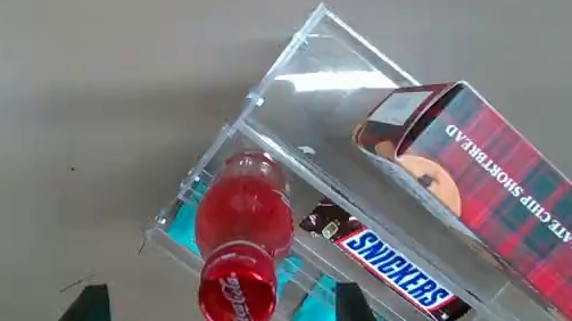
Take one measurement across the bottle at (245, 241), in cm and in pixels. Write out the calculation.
Physical span ≈ 4.4 cm
Endpoints: (197, 241), (290, 241)
Span in pixels = 290 - 197 = 93 px
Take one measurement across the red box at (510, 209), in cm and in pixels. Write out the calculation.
Physical span ≈ 4.0 cm
Endpoints: (483, 243), (549, 163)
Span in pixels = sqrt((549 - 483)^2 + (243 - 163)^2) = 104 px
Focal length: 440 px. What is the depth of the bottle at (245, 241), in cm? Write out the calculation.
Distance = focal length * physical span / span in pixels = 440 * 4.4 / 93 = 20.8 cm
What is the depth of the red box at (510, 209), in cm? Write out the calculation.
Distance = focal length * physical span / span in pixels = 440 * 4.0 / 104 = 16.9 cm
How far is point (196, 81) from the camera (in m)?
0.403
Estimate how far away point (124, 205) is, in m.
0.418
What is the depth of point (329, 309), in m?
0.395
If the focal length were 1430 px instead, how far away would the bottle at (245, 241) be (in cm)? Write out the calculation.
Distance = focal length * physical span / span in pixels = 1430 * 4.4 / 93 = 67.7 cm
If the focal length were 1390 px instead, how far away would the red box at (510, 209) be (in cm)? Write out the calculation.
Distance = focal length * physical span / span in pixels = 1390 * 4.0 / 104 = 53.5 cm
